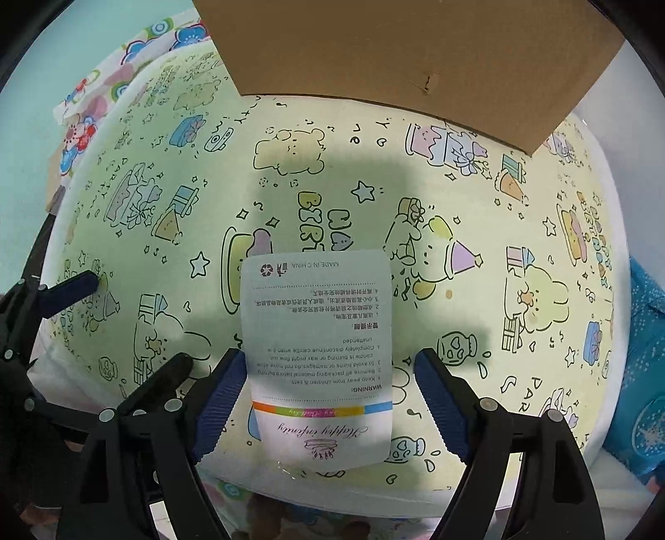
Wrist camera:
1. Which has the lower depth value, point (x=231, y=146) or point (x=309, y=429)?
Point (x=309, y=429), by the look of it.
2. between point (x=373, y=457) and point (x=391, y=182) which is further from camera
That would be point (x=391, y=182).
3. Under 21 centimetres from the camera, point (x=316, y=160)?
yes
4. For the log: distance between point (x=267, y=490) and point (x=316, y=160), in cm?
It comes to 19.9 centimetres.
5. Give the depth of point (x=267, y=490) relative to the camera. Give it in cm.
10.8 centimetres from the camera.
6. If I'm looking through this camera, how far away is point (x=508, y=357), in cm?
I'd say 11.0 centimetres.
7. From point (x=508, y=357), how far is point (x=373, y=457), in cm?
I get 9.0 centimetres.
